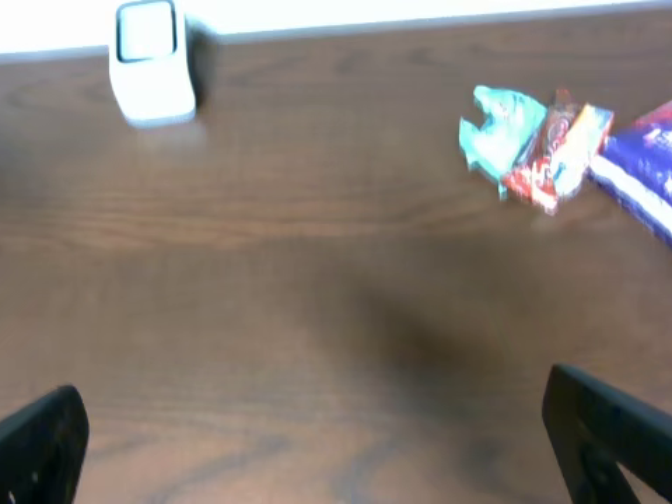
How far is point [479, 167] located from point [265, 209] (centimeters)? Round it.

22 cm

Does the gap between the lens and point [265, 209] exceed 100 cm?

nope

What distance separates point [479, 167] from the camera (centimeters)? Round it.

47 cm

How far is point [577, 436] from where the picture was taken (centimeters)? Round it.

9 cm

